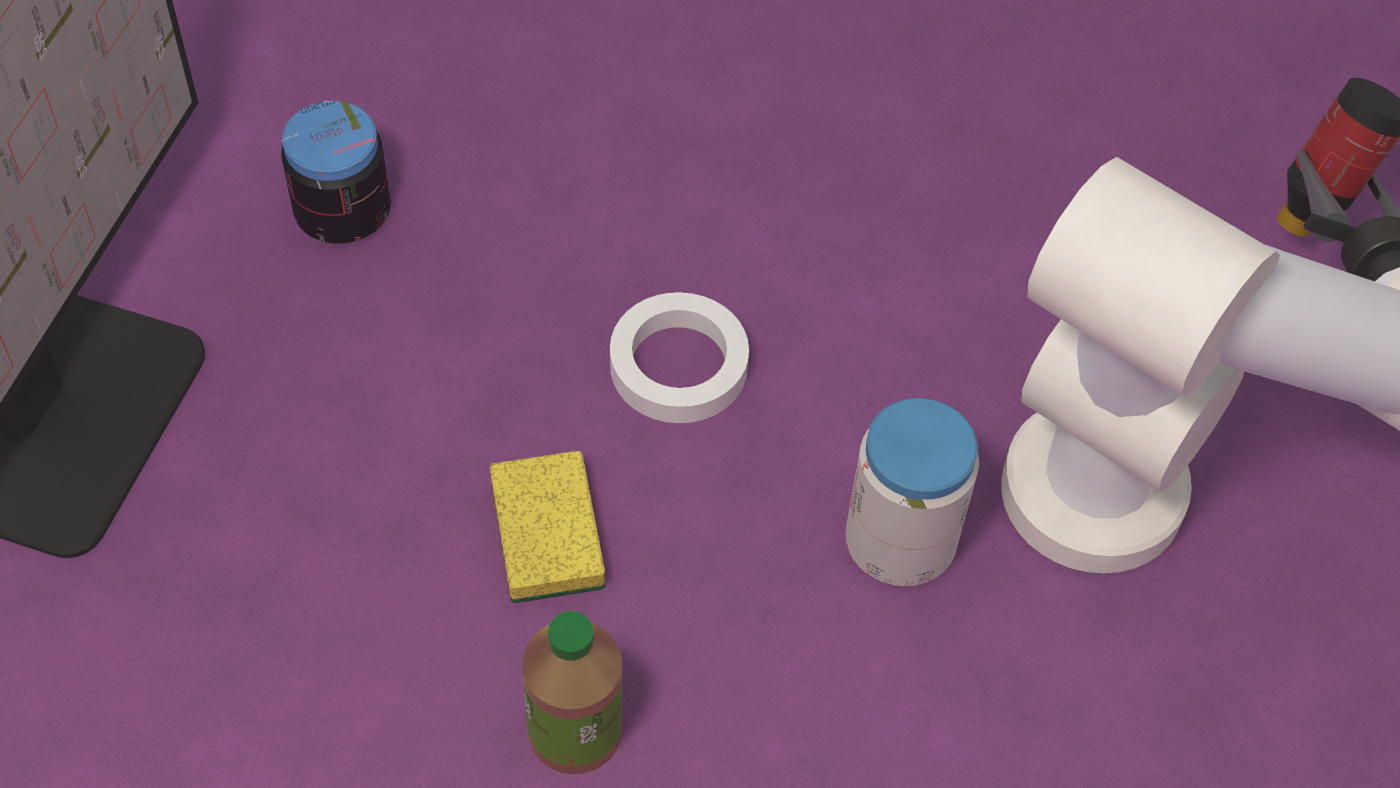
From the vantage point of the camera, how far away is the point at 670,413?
5.330 feet

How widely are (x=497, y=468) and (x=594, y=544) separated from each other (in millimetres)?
100

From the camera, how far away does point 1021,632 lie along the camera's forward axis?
60.69 inches

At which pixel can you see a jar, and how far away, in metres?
(911, 491), 1.447 metres

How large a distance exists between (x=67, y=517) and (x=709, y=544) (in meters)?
0.487

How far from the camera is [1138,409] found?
1.417 m

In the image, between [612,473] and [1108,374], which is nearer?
[1108,374]

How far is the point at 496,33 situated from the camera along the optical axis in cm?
186.1

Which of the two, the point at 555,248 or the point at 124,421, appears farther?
the point at 555,248

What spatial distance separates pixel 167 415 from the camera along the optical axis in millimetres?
1613

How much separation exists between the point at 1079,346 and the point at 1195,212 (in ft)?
0.529

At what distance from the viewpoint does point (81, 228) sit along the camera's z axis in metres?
1.557

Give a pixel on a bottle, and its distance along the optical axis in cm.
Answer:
[573,694], 137.3 cm

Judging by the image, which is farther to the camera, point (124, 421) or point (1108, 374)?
point (124, 421)

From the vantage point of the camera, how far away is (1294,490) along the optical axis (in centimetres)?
161.9

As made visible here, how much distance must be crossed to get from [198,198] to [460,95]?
9.69 inches

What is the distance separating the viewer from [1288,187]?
1.677 meters

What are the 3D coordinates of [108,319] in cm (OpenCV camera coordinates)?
(-47.7, -6.0, 166.1)

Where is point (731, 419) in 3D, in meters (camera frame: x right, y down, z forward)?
(0.025, 0.020, 1.639)
